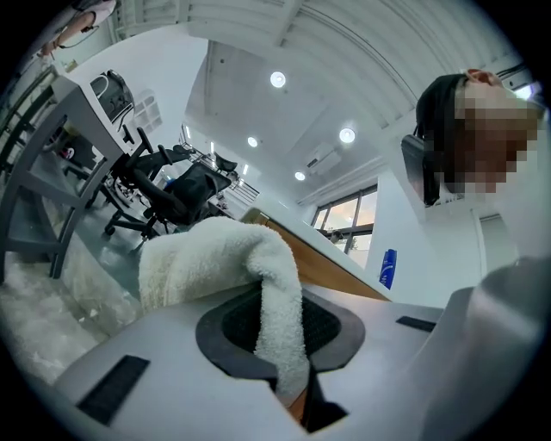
Operator: Please estimate how far the blue bottle @ <388, 268> lies from the cloth @ <214, 268>. Reply in plain English.
Robot: Looks like 0.61 m.
Operator: Please estimate how far the spot at pixel <247, 134> lies from the spot at pixel <176, 118>. Reply in plain English.
Robot: Looks like 3.18 m.
Operator: Please estimate how far the spot at pixel <225, 165> lies from the spot at pixel <225, 267>. Reply in plain English.
Robot: Looks like 1.76 m.
Operator: Please estimate how far the spot at pixel <350, 114> lies from the spot at pixel <281, 263>. Reply in plain English.
Robot: Looks like 5.01 m.
Operator: From the camera, how far is the spot at pixel <225, 267>? Reply in plain English.
Robot: 0.09 m from the camera.
Operator: Which is nearer in depth, the cloth @ <214, 268> or the blue bottle @ <388, 268>? Reply in plain English.
Robot: The closer one is the cloth.
